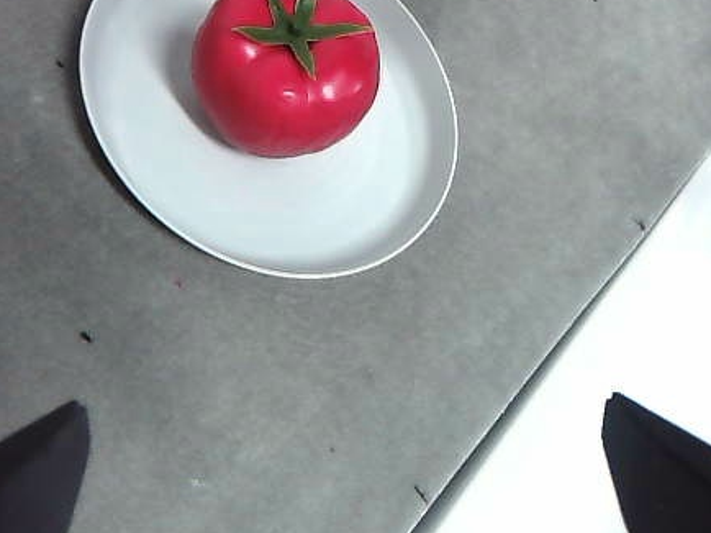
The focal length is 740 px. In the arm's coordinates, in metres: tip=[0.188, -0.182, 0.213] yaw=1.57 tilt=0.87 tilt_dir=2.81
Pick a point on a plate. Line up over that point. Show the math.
Plate: pixel (154, 154)
Spot straight below the gripper: (171, 524)
Offset right in the picture ≈ -0.025 m
Offset up in the picture ≈ 0.150 m
Picture right, in the arm's axes = (cos(yaw), sin(yaw)) = (cos(1.57), sin(1.57)) = (0.001, 1.000)
Picture up, in the arm's axes = (-sin(yaw), cos(yaw)) = (-1.000, 0.001)
Move = offset right × picture right + offset up × picture up = -0.025 × (0.001, 1.000) + 0.150 × (-1.000, 0.001) = (-0.150, -0.025) m
New position = tip + move = (0.188, -0.182) + (-0.150, -0.025) = (0.038, -0.207) m
Distance to move = √((-0.150)² + (-0.025)²) = 0.152 m
Already lined up (within 0.02 m)? 0.152 ≥ 0.02, so no
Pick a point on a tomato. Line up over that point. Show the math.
Tomato: pixel (285, 66)
Spot straight below the gripper: (171, 524)
Offset right in the picture ≈ 0.019 m
Offset up in the picture ≈ 0.169 m
Picture right, in the arm's axes = (cos(yaw), sin(yaw)) = (cos(1.57), sin(1.57)) = (0.001, 1.000)
Picture up, in the arm's axes = (-sin(yaw), cos(yaw)) = (-1.000, 0.001)
Move = offset right × picture right + offset up × picture up = 0.019 × (0.001, 1.000) + 0.169 × (-1.000, 0.001) = (-0.169, 0.019) m
New position = tip + move = (0.188, -0.182) + (-0.169, 0.019) = (0.019, -0.163) m
Distance to move = √((-0.169)² + 0.019²) = 0.170 m
Already lined up (within 0.02 m)? 0.170 ≥ 0.02, so no
